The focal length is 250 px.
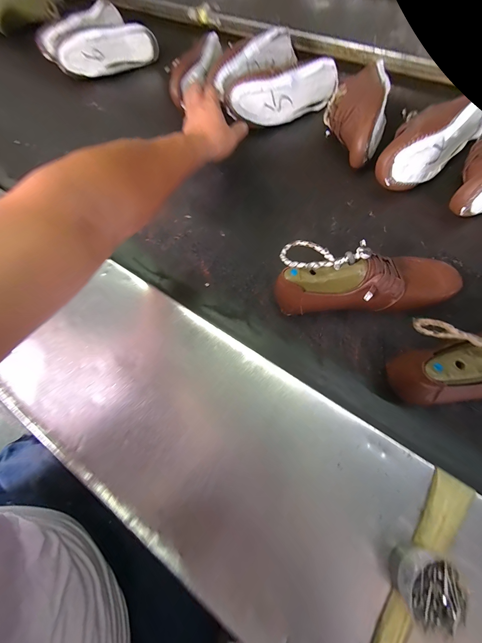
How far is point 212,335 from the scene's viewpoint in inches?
12.83

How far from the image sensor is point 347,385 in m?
0.327

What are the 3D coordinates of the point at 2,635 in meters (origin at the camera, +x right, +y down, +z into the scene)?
(-0.192, 0.252, 0.202)

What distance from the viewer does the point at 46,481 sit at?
1.286ft

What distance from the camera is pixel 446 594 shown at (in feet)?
0.660

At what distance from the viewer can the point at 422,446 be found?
0.298 meters

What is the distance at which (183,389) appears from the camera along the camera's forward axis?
1.020ft

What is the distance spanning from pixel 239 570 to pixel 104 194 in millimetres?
389

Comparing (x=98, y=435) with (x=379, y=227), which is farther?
(x=379, y=227)

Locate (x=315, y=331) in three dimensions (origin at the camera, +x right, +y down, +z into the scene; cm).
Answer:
(10.7, 1.4, 35.9)

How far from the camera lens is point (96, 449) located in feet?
0.962

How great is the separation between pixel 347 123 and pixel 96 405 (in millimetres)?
605

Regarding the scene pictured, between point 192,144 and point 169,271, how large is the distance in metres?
0.183

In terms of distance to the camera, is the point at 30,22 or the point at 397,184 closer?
the point at 397,184

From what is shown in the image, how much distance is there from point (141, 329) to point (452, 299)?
440mm

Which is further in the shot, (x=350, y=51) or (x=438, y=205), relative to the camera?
(x=350, y=51)

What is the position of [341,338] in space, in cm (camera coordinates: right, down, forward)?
(14.0, 2.4, 35.2)

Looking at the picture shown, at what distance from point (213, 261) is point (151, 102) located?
23.58 inches

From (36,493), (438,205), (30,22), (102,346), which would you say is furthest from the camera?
(30,22)

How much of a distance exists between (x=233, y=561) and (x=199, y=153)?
0.499m

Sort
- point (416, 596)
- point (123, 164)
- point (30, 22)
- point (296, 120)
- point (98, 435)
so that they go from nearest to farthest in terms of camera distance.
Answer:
point (416, 596) → point (123, 164) → point (98, 435) → point (296, 120) → point (30, 22)

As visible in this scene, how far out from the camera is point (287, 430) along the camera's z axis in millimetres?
285

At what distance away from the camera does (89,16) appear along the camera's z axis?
0.592m
